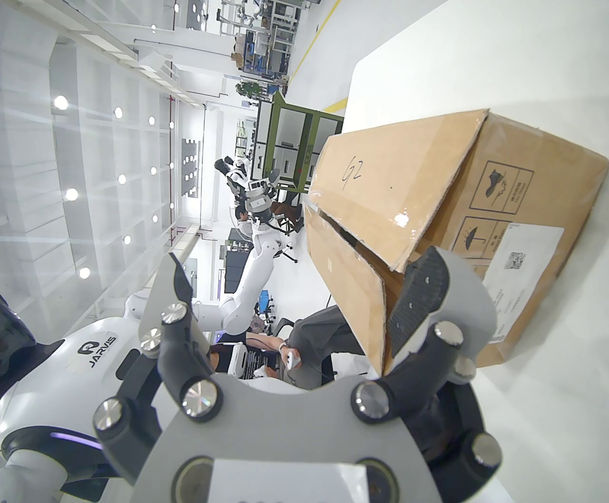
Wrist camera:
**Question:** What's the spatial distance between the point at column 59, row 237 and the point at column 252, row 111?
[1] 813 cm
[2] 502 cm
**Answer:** [2] 502 cm

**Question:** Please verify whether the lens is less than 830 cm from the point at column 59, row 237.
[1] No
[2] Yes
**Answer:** [2] Yes

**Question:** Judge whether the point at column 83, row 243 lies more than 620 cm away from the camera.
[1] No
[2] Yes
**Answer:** [1] No

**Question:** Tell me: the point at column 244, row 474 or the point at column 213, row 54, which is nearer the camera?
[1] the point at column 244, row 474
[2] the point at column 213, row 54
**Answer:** [1] the point at column 244, row 474

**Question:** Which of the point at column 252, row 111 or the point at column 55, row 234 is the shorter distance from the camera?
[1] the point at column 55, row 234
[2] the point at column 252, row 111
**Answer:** [1] the point at column 55, row 234

